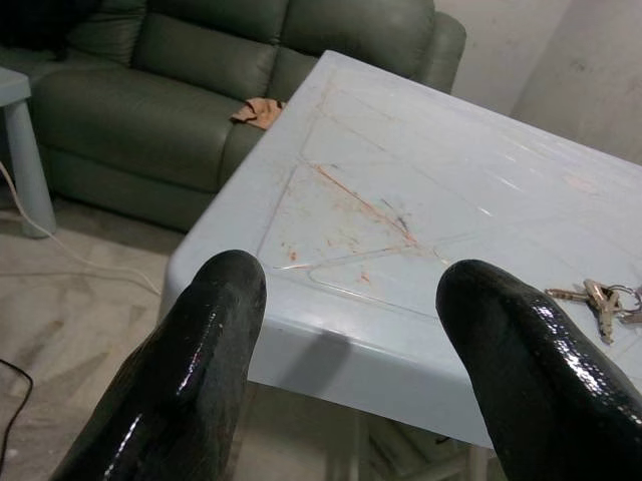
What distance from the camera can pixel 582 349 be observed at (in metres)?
0.066

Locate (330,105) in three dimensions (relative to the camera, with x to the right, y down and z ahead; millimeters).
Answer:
(7, -159, 483)

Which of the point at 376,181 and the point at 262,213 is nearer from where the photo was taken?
the point at 262,213

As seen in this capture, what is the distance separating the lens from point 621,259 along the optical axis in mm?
354

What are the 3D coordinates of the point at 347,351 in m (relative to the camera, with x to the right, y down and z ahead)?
(0.010, 0.049, 0.184)

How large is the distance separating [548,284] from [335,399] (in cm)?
16.5

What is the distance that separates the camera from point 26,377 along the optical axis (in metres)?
0.860

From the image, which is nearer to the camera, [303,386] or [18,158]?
[303,386]

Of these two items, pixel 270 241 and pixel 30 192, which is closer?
pixel 270 241

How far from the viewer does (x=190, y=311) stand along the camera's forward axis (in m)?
0.071

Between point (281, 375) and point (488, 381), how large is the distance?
0.404ft

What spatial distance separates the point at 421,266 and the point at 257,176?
11.8 cm

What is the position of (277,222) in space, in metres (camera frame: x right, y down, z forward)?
(-0.026, -0.010, 0.227)

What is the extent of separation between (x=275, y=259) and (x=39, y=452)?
0.864 meters

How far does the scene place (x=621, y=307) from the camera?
267mm

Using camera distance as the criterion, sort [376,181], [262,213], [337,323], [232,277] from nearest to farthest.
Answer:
[232,277] < [337,323] < [262,213] < [376,181]

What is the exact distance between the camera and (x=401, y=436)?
3.299 ft

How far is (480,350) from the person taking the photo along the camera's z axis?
0.279 ft

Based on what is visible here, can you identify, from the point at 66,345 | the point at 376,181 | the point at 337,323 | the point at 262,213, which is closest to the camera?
the point at 337,323

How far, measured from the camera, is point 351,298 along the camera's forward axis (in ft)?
0.630

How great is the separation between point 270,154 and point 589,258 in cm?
26.6

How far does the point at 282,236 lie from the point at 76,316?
996 millimetres

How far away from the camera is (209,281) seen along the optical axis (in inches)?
3.27
